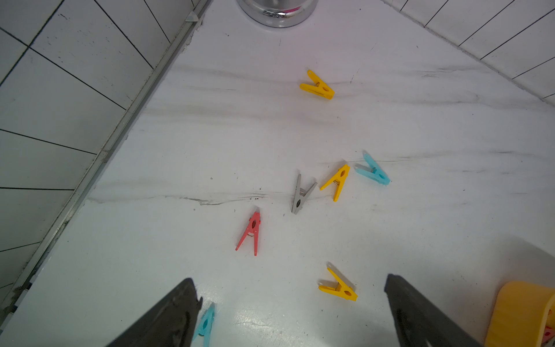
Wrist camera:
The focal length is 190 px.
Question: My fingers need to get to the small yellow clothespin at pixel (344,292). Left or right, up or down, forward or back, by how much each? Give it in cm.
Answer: right by 8.5 cm, down by 17.9 cm, forward by 11.4 cm

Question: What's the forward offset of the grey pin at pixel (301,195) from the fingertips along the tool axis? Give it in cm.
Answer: 18.0 cm

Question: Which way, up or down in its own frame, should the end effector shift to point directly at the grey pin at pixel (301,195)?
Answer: down

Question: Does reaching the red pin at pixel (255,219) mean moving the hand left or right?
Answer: left

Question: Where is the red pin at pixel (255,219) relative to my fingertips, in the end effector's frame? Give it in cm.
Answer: left by 4.1 cm, down by 9.2 cm, forward by 15.6 cm

